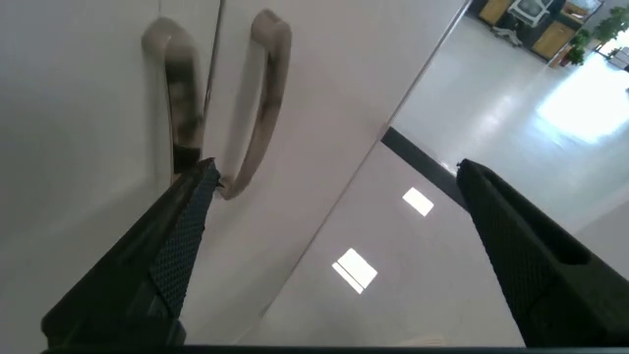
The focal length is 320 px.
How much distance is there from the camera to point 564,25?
3.861 meters
